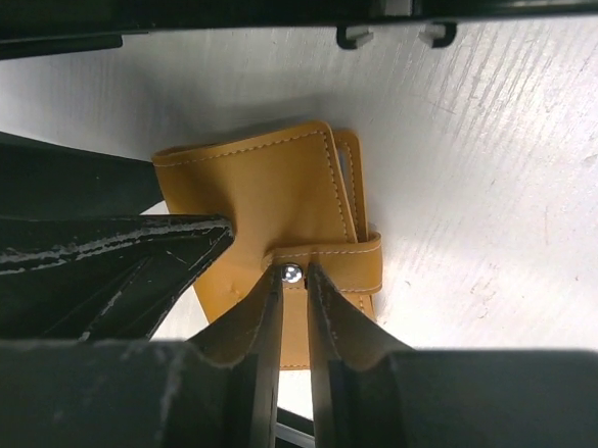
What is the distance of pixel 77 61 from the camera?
0.530ft

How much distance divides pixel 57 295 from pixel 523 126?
14.7 cm

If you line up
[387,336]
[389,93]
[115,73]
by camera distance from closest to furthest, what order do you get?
[387,336] < [389,93] < [115,73]

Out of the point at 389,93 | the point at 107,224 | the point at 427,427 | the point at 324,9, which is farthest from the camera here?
the point at 389,93

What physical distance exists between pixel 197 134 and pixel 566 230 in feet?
0.466

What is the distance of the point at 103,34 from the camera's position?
0.238 ft

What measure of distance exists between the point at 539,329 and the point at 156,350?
171 mm

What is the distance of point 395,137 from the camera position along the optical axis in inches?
5.64

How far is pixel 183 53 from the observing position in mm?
148

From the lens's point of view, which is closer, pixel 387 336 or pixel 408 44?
pixel 387 336

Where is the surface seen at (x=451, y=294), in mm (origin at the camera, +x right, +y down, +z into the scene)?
(62, 29, 166)

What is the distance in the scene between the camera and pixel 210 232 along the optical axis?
0.499ft

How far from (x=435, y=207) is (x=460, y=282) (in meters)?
0.034

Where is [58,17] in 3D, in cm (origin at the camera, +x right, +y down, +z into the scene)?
(-4.3, -3.7, 7.3)

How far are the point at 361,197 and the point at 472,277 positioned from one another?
0.055 m

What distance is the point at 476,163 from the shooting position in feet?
0.461

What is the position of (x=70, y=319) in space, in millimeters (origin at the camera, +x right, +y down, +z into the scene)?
(-62, 26, 109)

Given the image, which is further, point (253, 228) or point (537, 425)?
point (253, 228)

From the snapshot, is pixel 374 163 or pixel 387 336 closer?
pixel 387 336

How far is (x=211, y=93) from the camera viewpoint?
6.02 inches

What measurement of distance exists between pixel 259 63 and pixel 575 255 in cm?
13.3

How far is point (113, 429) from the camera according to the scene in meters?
0.032

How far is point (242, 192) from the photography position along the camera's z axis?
0.159m
